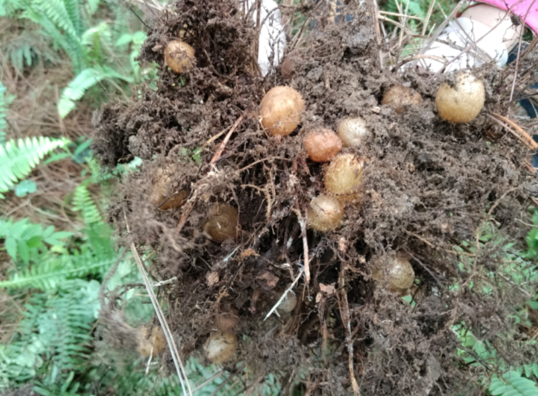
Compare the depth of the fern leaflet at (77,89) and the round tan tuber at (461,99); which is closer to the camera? the round tan tuber
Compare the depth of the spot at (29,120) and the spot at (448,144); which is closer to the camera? the spot at (448,144)
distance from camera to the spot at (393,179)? 22.0 centimetres
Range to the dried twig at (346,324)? 23.0 centimetres
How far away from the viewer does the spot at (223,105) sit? 23.7 centimetres
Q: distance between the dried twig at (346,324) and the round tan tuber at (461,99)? 12.7 centimetres
